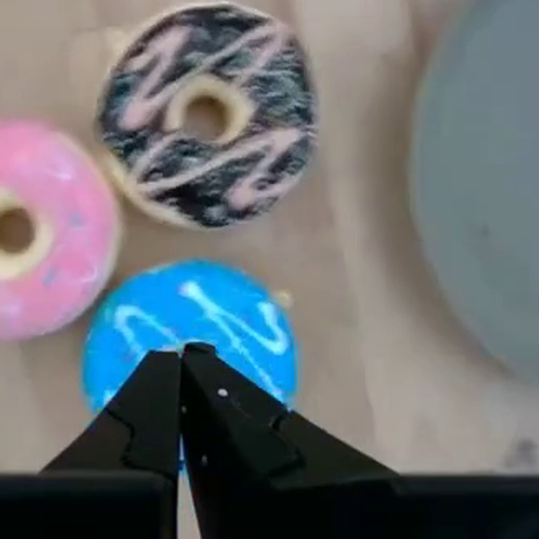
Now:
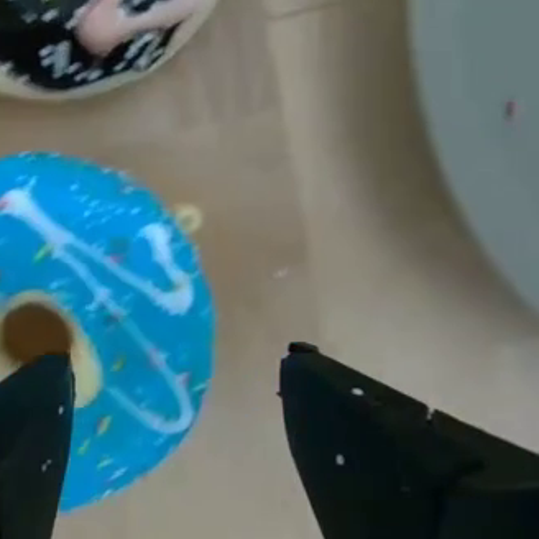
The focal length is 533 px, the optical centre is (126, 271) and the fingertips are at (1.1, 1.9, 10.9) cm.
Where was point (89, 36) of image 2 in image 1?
[234, 202]
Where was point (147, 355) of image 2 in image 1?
[261, 377]
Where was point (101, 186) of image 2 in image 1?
[234, 279]
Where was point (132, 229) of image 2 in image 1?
[252, 304]
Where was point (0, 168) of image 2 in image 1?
[181, 271]
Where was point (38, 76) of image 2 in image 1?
[203, 221]
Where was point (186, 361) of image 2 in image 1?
[283, 383]
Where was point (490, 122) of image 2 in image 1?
[469, 239]
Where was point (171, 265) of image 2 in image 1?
[275, 326]
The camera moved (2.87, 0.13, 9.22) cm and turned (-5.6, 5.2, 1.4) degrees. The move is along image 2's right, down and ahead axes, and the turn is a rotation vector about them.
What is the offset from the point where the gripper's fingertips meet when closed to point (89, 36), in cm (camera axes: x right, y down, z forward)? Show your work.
Match in image 1: (234, 202)
Lens distortion: small
With the camera's turn undone = (234, 202) rotated by (5.6, -5.2, -1.4) degrees = (183, 147)
Disparity in y = 147 - 36 = 111 px
Pixels from centre = 147 - 271 = -124 px
Depth = (focal length * move down - pixels from centre * move ahead) / disparity = (533 * 0.13 - (-124) * 9.22) / 111 = (69.29 - (-1143.28)) / 111 = 1212.57 / 111 = 10.9 cm
Right of the camera = (x - centre x) * depth / focal length = (89 - 126) * 10.9 / 533 = -0.8 cm
Down from the camera = (y - centre y) * depth / focal length = (36 - 271) * 10.9 / 533 = -4.8 cm
Offset = (right, down, depth) - fingertips = (-0.8, -4.8, 10.9) - (1.1, 1.9, 10.9) = (-1.9, -6.7, 0.0) cm
Between the fingers? no
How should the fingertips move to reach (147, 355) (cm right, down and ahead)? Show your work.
Match in image 1: (261, 377)
Lens distortion: small
With the camera's turn undone = (261, 377) rotated by (5.6, -5.2, -1.4) degrees = (211, 320)
Disparity in x = 211 - 147 = 64 px
Pixels from centre = 211 - 126 = 85 px
Depth = (focal length * move right - pixels from centre * move ahead) / disparity = (533 * 2.87 - 85 * 9.22) / 64 = (1529.71 - 783.7) / 64 = 746.01 / 64 = 11.7 cm
Right of the camera = (x - centre x) * depth / focal length = (147 - 126) * 11.7 / 533 = 0.5 cm
Down from the camera = (y - centre y) * depth / focal length = (355 - 271) * 11.7 / 533 = 1.8 cm
Offset = (right, down, depth) - fingertips = (0.5, 1.8, 11.7) - (1.1, 1.9, 10.9) = (-0.6, -0.1, 0.8) cm
Between the fingers? maybe
